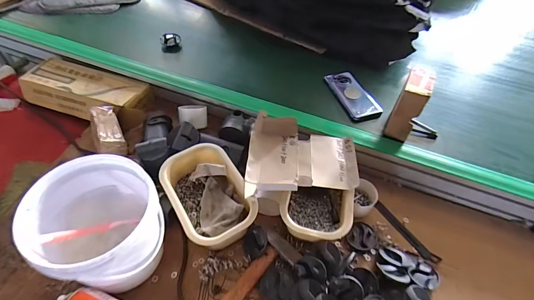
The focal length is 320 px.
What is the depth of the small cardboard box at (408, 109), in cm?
65.3
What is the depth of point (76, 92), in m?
0.753
